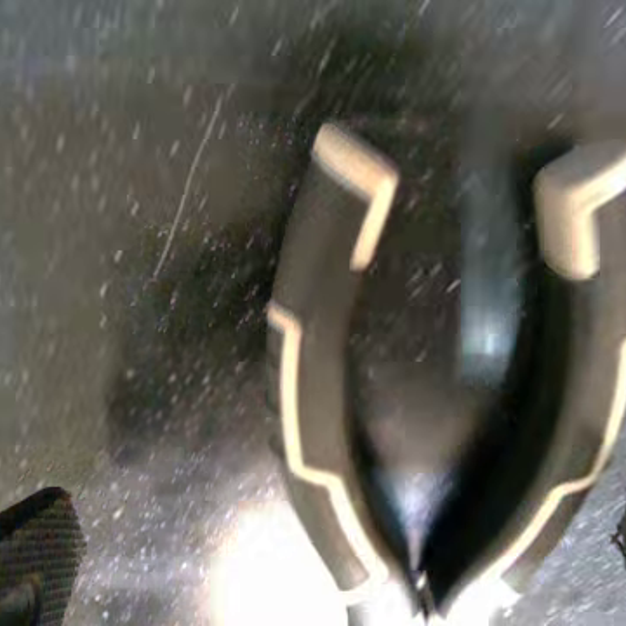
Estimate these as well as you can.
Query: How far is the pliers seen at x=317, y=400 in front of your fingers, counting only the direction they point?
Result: 0.9cm in the pointing direction.
